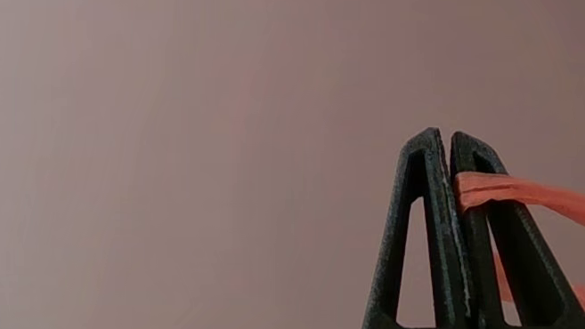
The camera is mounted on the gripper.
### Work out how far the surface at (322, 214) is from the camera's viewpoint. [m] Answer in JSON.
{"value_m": 0.925}

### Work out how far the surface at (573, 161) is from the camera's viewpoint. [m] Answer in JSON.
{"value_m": 1.026}

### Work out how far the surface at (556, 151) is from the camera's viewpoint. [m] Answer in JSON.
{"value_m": 1.024}

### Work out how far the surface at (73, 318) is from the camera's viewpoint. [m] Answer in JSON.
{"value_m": 0.846}

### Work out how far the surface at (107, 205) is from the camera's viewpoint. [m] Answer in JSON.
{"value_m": 0.876}

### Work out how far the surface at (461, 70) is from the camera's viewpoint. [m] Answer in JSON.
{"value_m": 1.014}

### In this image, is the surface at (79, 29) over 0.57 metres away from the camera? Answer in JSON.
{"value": true}

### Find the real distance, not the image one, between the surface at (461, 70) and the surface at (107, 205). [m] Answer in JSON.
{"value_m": 0.625}

